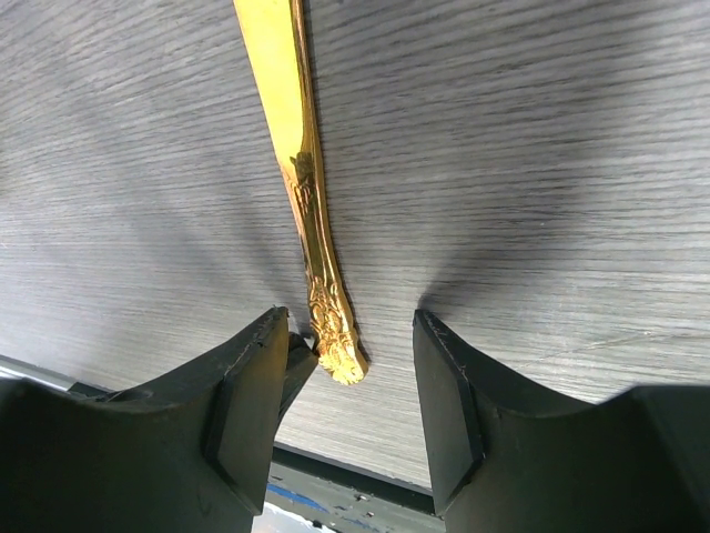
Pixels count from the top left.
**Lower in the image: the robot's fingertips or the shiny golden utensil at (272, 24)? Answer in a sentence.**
In the image, the robot's fingertips appear lower than the shiny golden utensil at (272, 24).

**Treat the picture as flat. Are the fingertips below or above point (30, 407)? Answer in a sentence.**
In the picture, the fingertips are above point (30, 407).

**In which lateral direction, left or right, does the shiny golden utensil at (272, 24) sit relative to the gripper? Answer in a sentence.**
To reach the shiny golden utensil at (272, 24), the hand has to go left.

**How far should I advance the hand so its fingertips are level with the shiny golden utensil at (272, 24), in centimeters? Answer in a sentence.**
The fingertips would draw even with the shiny golden utensil at (272, 24) after a forward move of 2.4 centimeters.

